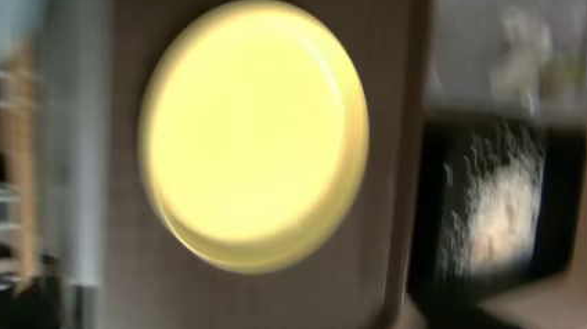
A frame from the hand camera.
Query: In this wrist-cam shot, is the round yellow plate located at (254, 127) on the left or the right side of the fingers?
Result: Right.
Query: What is the depth gap between the gripper fingertips and the round yellow plate, along the approach direction only? I need it in millimeters.
Result: 232 mm.
